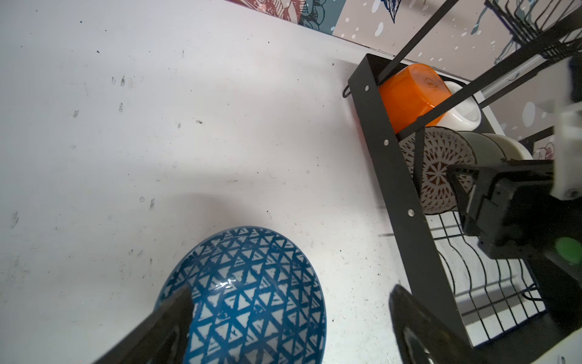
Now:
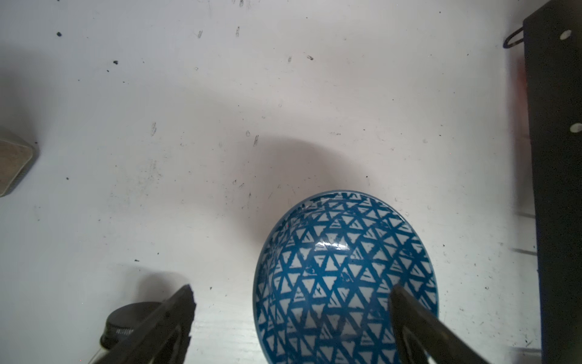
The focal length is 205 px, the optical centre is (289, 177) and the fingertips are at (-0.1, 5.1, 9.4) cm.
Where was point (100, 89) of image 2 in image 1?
out of view
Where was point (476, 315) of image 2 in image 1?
[377, 299]
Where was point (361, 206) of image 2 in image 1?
[251, 237]
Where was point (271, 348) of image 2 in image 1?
out of view
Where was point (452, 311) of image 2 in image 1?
[360, 304]
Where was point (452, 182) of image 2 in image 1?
[335, 198]
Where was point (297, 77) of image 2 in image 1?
[188, 139]
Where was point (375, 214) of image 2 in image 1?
[265, 241]
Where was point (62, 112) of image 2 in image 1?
out of view
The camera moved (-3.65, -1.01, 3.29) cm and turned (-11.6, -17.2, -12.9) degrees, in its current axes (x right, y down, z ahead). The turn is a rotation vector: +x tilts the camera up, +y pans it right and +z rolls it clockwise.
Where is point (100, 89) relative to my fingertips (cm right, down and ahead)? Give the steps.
Match in image 1: out of view, so can't triangulate
Depth ≈ 19.8 cm
Right of the camera ≈ -18.4 cm
Down from the camera ≈ -7.9 cm
From the fingertips = (right, down, depth) - fingertips = (-18.4, -7.9, 19.8) - (-0.1, 5.1, 9.4) = (-18.3, -13.0, 10.4) cm
Is that point where the fingertips would close? no
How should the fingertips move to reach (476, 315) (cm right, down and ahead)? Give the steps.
Match in image 1: (377, 299)
Lens distortion: small
Without the rotation = (377, 299) rotated by (11.6, 17.2, 12.9) degrees = (418, 287)
Shift in x = 418 - 476 = -58 px
Pixels from centre = 418 - 289 = 129 px
Depth = (focal length × move right - pixels from centre × move ahead) / shift = (205 × (-3.65) - 129 × 3.29) / (-58) = (-748.25 - 424.41) / (-58) = -1172.66 / (-58) = 20.2 cm
Right of the camera ≈ 18.4 cm
Down from the camera ≈ 12.7 cm
From the fingertips = (right, down, depth) - fingertips = (18.4, 12.7, 20.2) - (-0.1, 5.1, 9.4) = (18.5, 7.6, 10.8) cm
Is that point where the fingertips would close? no
